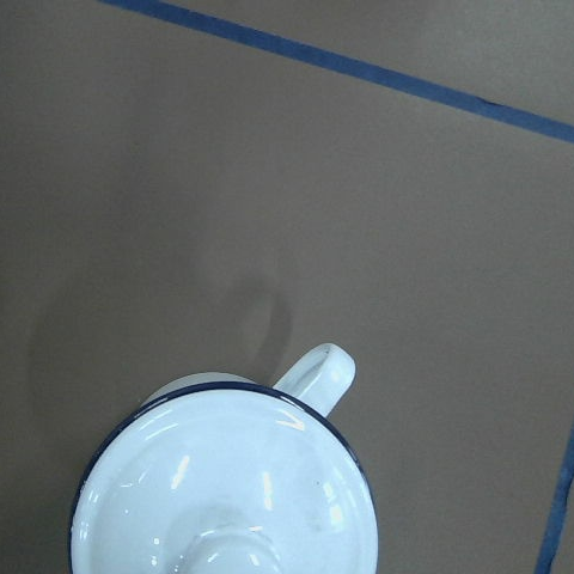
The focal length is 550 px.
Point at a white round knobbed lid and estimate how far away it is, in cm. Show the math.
Position in the image: (229, 502)
Endpoints: (85, 478), (364, 478)
Apparent size = 364 − 85 = 279 px
Actual size ≈ 9.7 cm
Depth = focal length × actual size / apparent size = 550 × 9.7 / 279 = 19.1 cm
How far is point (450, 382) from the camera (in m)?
0.321
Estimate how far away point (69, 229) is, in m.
0.318
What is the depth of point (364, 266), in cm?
32.3
